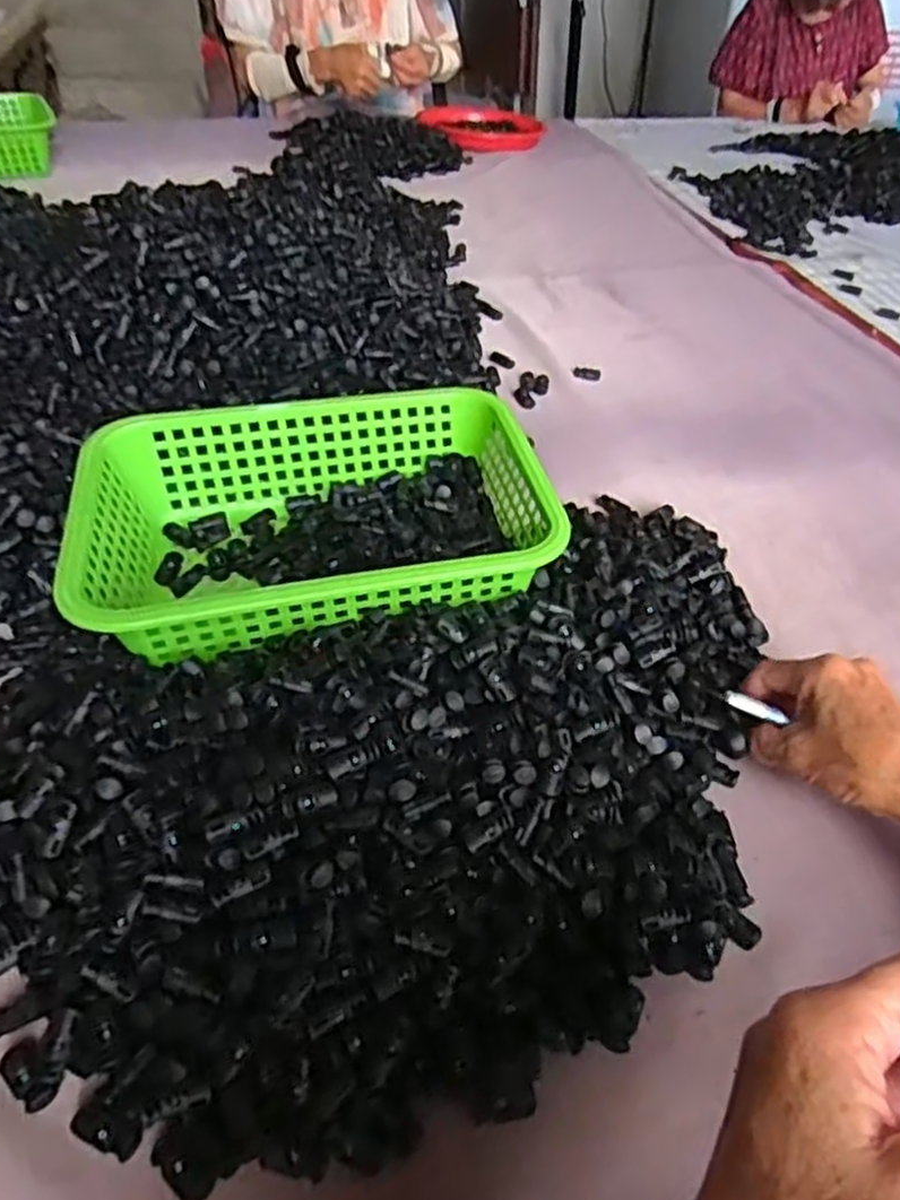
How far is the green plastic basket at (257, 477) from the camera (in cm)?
56.7
